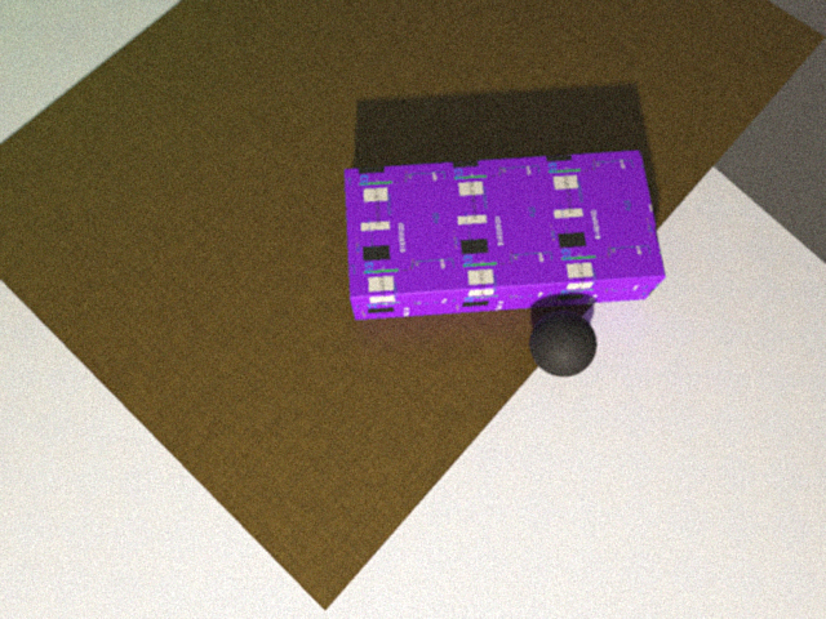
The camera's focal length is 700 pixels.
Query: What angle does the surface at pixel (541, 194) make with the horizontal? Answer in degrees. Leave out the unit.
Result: 0
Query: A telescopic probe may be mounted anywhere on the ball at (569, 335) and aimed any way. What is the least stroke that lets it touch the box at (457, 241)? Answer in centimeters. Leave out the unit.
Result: 1.1
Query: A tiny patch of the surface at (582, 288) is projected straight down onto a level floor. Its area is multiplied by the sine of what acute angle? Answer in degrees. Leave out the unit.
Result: 1
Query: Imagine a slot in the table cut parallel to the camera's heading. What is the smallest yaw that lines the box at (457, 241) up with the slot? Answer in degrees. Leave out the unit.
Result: 86
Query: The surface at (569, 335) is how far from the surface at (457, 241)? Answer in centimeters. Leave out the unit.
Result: 8.6
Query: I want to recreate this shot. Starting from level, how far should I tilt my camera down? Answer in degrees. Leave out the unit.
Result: 71
